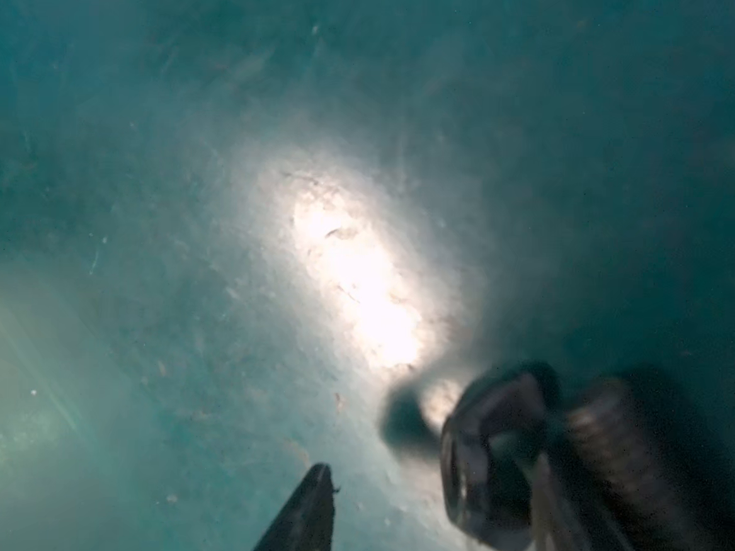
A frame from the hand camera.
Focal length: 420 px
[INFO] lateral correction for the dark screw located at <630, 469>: Right.
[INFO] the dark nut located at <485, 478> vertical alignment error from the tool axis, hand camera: 0.6 cm up.
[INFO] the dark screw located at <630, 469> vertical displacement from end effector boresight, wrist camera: 2.2 cm up.
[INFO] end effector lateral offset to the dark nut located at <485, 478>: 1.0 cm right.
